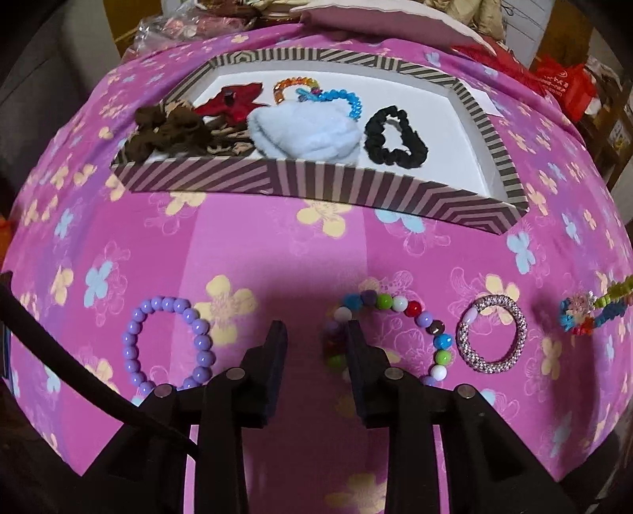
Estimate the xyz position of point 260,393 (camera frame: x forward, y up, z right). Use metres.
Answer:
(0.071, -0.042, -0.019)

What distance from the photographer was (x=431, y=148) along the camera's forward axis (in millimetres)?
188

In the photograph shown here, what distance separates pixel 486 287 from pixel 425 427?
5.06 inches

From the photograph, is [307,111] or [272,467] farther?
[307,111]

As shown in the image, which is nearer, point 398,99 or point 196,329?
point 196,329

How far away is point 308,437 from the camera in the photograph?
0.347 feet

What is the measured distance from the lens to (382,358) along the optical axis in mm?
87

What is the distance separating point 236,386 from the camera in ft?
0.231

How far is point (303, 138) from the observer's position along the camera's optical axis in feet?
0.433

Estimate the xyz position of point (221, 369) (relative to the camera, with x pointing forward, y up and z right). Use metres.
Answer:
(0.119, -0.058, -0.053)

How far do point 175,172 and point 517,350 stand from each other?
0.267 metres

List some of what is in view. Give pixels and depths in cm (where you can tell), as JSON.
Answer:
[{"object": "pink sparkly ring bracelet", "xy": [493, 332]}, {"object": "multicoloured bead bracelet", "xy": [400, 305]}, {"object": "striped tray", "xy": [317, 178], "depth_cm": 13.8}, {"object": "purple bead bracelet", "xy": [166, 344]}]

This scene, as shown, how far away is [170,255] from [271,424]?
12.4 cm

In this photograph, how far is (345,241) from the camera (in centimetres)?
15.0

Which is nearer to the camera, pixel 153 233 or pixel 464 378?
pixel 464 378

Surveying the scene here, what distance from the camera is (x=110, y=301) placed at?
5.13 inches

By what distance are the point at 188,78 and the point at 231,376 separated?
310mm

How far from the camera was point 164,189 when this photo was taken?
162mm
